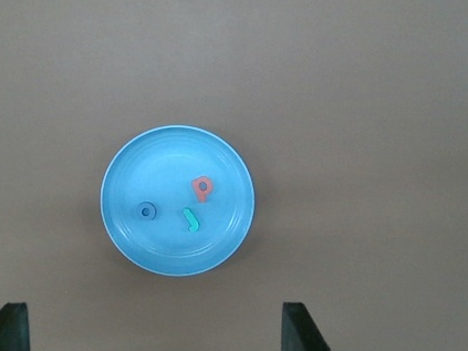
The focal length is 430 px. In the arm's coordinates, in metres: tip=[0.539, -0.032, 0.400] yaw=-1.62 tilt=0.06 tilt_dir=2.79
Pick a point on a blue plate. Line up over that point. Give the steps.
Blue plate: pixel (176, 186)
Spot straight below the gripper: (181, 153)
Gap right in the image: about -0.007 m
Gap up in the image: about -0.043 m
Image right, in the arm's axes = (cos(yaw), sin(yaw)) = (cos(-1.62), sin(-1.62)) = (-0.049, -0.999)
Image up, in the arm's axes = (-sin(yaw), cos(yaw)) = (0.999, -0.049)
Move = gap right * image right + gap up * image up = -0.007 * (-0.049, -0.999) + (-0.043) * (0.999, -0.049) = (-0.043, 0.009) m
Target = tip + move = (0.539, -0.032) + (-0.043, 0.009) = (0.496, -0.023) m
Distance to move = sqrt((-0.043)^2 + 0.009^2) = 0.044 m
Lined up already (within 0.02 m)? 0.044 >= 0.02, so no
